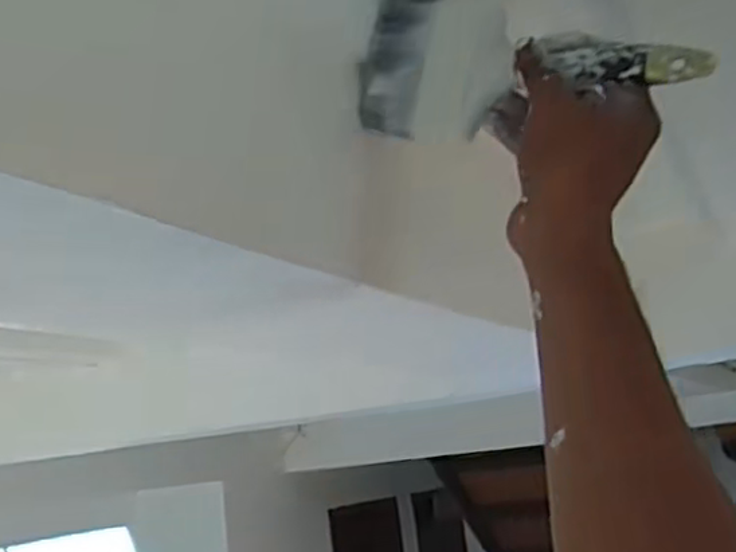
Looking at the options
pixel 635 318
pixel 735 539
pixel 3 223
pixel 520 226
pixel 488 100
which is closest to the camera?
pixel 735 539

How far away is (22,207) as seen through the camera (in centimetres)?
160.1

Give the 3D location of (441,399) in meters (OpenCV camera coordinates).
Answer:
(0.125, 0.212, 1.458)

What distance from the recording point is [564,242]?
437 millimetres

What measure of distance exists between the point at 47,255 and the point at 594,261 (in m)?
1.424

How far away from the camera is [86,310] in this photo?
170.2cm

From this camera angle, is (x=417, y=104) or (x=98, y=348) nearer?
(x=417, y=104)

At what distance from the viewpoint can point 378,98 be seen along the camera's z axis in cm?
55.9

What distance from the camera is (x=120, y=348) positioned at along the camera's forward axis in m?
1.718

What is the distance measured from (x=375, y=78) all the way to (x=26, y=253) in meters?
1.260

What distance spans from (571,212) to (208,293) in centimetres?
133.5

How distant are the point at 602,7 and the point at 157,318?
50.31 inches

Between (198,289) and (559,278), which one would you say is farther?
(198,289)

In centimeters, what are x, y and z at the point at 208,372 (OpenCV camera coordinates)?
(-32.5, 19.7, 172.1)

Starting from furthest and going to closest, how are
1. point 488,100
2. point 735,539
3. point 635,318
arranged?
point 488,100 → point 635,318 → point 735,539

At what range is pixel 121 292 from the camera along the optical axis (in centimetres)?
169.9

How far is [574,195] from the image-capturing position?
0.439 m

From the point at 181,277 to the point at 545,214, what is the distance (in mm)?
1361

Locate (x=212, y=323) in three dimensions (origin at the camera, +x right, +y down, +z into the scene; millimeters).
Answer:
(-315, 95, 1707)

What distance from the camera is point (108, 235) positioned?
65.97 inches

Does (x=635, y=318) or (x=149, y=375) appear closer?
(x=635, y=318)

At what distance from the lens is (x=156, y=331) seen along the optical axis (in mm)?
1719

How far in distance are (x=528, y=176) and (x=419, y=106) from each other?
114mm
